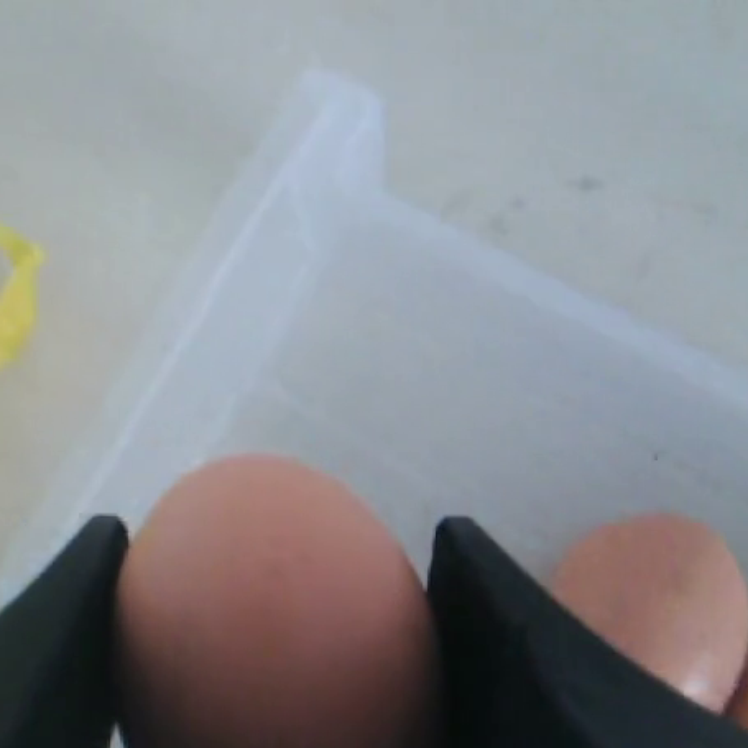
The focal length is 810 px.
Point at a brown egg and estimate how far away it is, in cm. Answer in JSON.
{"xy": [280, 656], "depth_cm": 8.8}
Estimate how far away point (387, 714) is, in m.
0.090
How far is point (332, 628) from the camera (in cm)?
9.0
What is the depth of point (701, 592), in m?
0.173
